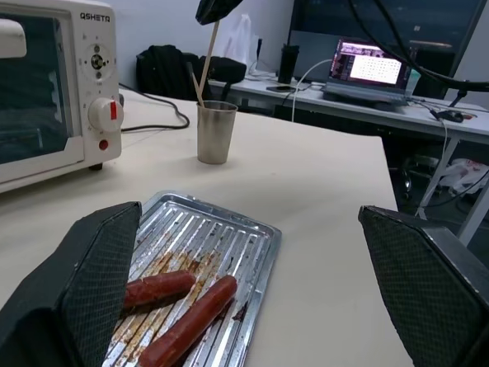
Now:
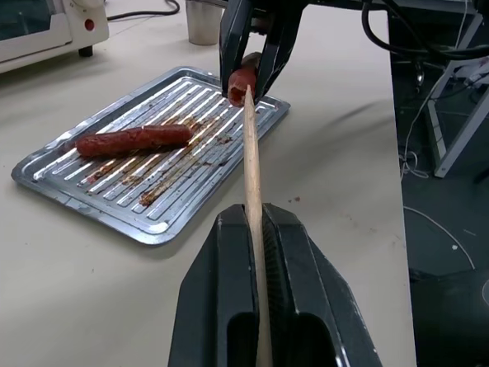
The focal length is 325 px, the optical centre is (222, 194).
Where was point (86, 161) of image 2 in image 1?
hidden
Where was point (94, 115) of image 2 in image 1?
hidden
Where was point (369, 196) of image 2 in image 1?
out of view
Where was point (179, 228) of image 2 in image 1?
out of view
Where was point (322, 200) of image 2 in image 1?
out of view
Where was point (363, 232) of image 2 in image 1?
out of view
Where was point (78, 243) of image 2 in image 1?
out of view
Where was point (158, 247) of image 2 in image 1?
out of view
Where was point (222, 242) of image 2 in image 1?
on the gripper
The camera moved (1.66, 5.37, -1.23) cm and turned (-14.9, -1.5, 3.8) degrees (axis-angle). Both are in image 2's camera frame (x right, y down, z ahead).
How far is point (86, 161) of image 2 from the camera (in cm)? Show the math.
Match in image 1: hidden, so can't triangulate
Depth by eye ≈ 26.9 cm
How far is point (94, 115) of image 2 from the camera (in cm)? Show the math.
Match in image 1: hidden, so can't triangulate
Depth by eye ≈ 30.6 cm
